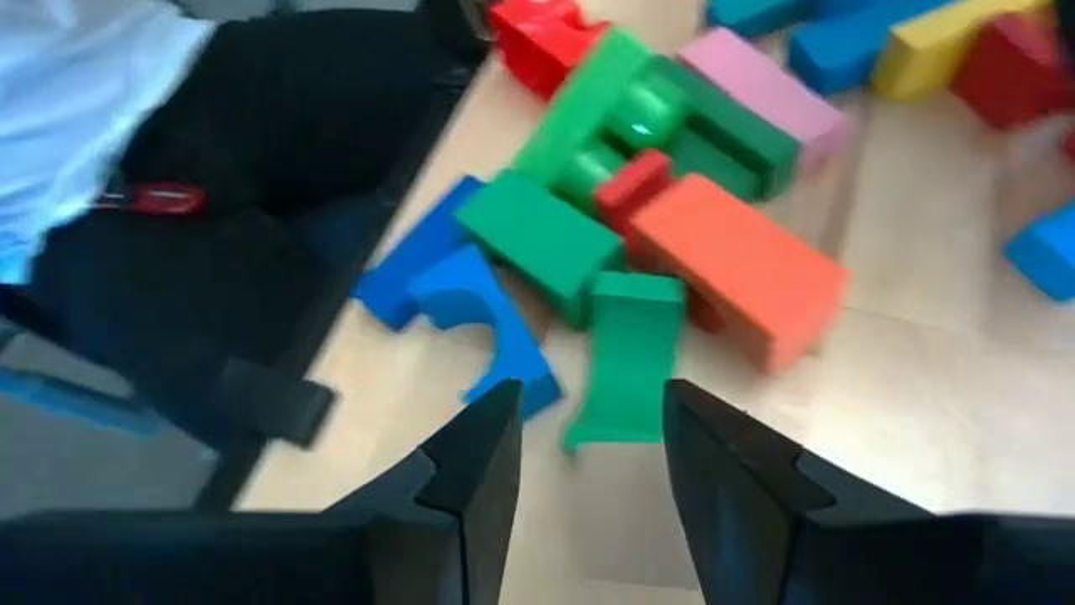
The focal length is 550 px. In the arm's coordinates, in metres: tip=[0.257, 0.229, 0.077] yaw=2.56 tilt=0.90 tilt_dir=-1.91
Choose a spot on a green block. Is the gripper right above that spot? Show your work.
Green block: at (618, 362)
Where the gripper would land: (646, 479)
Offset right in the picture ≈ -0.004 m
Offset up in the picture ≈ 0.038 m
Picture right, in the arm's axes = (cos(yaw), sin(yaw)) = (cos(2.56), sin(2.56)) = (-0.836, 0.549)
Picture up, in the arm's axes = (-sin(yaw), cos(yaw)) = (-0.549, -0.836)
Move = offset right · picture right + offset up · picture up = -0.004 · (-0.836, 0.549) + 0.038 · (-0.549, -0.836) = (-0.018, -0.034) m
New position = tip + move = (0.257, 0.229) + (-0.018, -0.034) = (0.239, 0.195) m
Length of the move = √((-0.018)² + (-0.034)²) = 0.038 m
Lined up (within 0.02 m)? 0.038 ≥ 0.02, so no
